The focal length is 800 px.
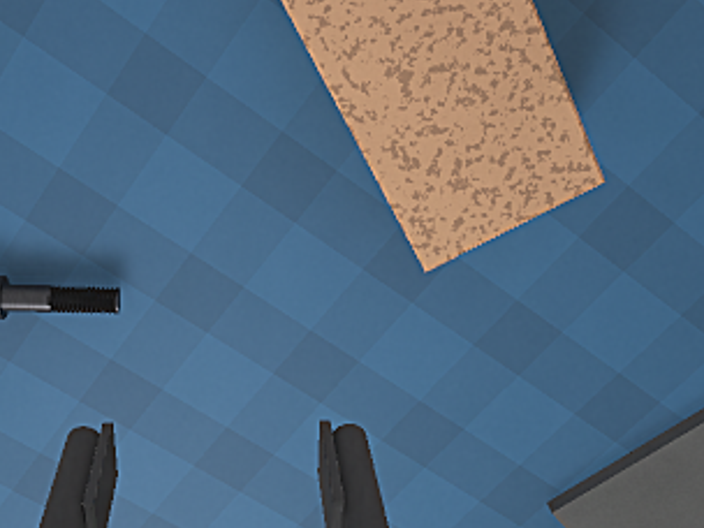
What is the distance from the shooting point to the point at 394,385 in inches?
10.02

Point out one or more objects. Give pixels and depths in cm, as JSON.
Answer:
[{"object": "bolt", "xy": [42, 299], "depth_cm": 21.6}, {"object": "box", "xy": [438, 59], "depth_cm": 18.3}]

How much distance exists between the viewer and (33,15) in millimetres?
195

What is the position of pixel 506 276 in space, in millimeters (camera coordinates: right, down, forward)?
(44, 4, 244)

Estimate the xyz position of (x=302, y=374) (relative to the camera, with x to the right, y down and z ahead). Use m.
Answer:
(-0.016, 0.034, 0.249)

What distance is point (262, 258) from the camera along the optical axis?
0.231 m

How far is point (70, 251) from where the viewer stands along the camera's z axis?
0.222 metres

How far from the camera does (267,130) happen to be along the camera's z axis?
0.216 m

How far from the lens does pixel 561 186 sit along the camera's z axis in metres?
0.200

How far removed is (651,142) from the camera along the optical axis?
0.763 ft

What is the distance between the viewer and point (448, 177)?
19.5 centimetres
